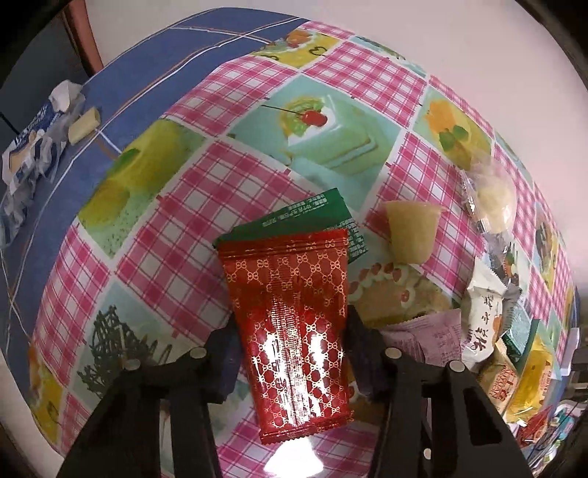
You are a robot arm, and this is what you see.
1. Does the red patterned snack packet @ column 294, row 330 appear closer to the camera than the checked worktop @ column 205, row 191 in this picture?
yes
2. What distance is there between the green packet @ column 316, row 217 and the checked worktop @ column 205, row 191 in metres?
~0.077 m
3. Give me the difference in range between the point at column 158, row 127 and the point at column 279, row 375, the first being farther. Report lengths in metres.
About 0.045 m further away.
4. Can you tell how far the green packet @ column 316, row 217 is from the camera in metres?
Estimated at 0.116 m.
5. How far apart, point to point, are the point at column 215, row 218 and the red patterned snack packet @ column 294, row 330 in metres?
It's about 0.083 m.
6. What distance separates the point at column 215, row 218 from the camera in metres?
Maybe 0.135 m.
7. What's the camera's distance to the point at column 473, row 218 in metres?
Around 0.149 m.
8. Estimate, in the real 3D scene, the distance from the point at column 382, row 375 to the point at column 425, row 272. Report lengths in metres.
0.107 m
